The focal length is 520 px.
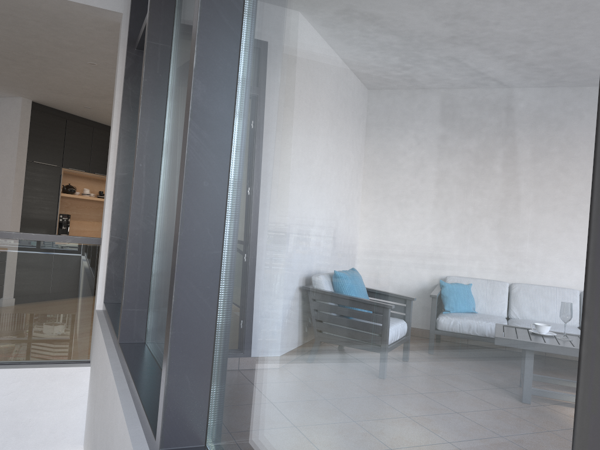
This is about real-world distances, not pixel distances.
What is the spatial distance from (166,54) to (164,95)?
20 cm

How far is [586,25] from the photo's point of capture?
0.44 meters

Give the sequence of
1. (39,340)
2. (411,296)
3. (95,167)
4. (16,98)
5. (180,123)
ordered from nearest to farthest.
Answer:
(411,296) → (180,123) → (39,340) → (16,98) → (95,167)

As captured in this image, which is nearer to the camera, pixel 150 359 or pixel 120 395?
pixel 120 395

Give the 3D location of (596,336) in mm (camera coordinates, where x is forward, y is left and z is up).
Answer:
(278, -159, -60)

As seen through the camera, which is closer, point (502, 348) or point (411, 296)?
point (502, 348)

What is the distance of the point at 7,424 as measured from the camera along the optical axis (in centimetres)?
344

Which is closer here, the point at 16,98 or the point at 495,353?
the point at 495,353

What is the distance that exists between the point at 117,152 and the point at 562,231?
355cm

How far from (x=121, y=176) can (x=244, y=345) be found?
2766 millimetres

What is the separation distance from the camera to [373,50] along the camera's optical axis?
2.53ft

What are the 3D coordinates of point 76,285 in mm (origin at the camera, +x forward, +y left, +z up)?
(3682, 1584, -426)

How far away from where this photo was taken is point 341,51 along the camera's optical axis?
868 mm

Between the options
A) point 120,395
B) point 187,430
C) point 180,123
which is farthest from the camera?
point 180,123

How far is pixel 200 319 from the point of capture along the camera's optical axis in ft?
4.56

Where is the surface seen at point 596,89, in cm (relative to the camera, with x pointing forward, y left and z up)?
(43, -24, 11)

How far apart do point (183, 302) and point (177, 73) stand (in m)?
1.35

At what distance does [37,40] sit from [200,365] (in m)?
4.10

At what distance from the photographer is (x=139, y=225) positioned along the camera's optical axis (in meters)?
2.51

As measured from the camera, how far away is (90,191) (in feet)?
28.6

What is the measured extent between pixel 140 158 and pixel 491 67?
7.20ft

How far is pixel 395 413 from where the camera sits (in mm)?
644

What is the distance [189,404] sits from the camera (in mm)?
1383
